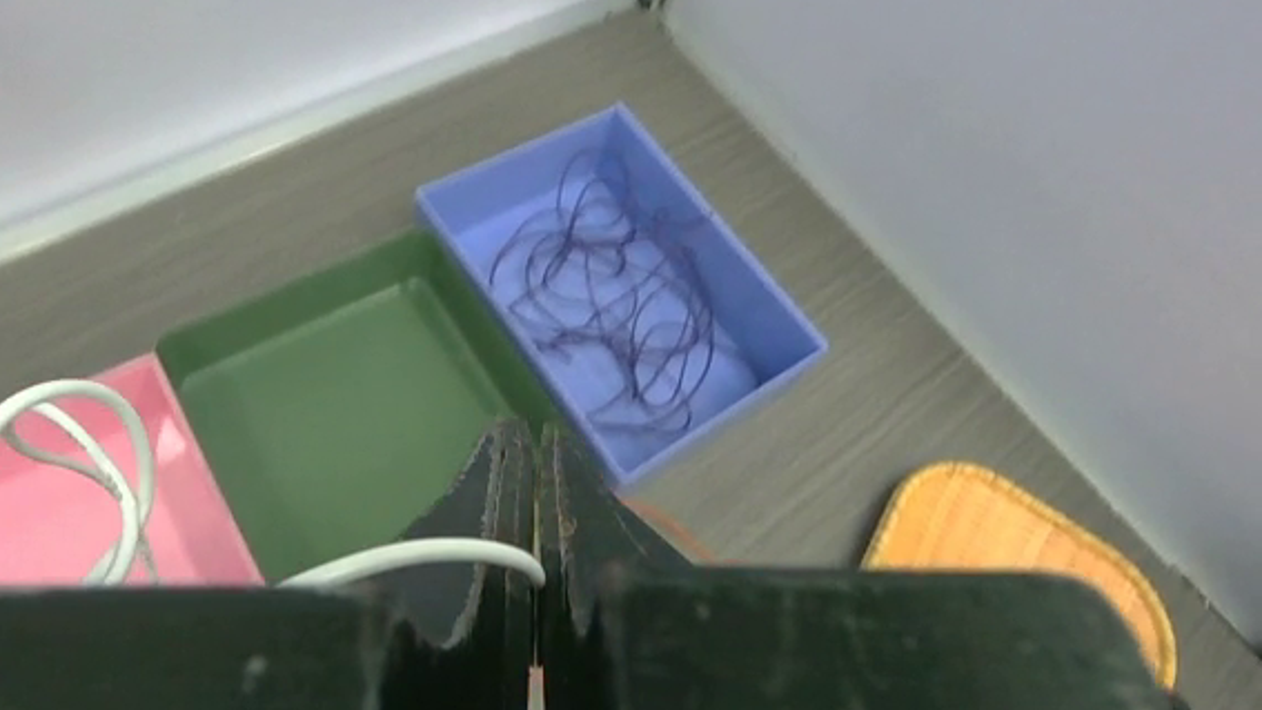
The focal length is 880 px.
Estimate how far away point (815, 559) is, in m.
0.559
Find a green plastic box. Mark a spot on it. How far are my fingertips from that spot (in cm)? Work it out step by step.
Where the fingertips would meet: pixel (532, 439), depth ≈ 14.9 cm
Green plastic box: pixel (339, 395), depth ≈ 55.2 cm
Forward = object depth − fingertip depth = 55.2 − 14.9 = 40.3 cm
Right of the fingertips ≈ -13.1 cm
Down from the fingertips ≈ 2.2 cm
Total distance = √(forward² + right² + down²) = √(40.3² + (-13.1)² + 2.2²) = 42.4 cm
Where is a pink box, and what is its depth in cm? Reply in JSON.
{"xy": [32, 526], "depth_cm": 48.1}
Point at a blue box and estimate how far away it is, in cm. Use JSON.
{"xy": [597, 170], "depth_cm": 66.1}
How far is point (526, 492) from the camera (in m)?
0.106
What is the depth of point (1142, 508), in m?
0.648
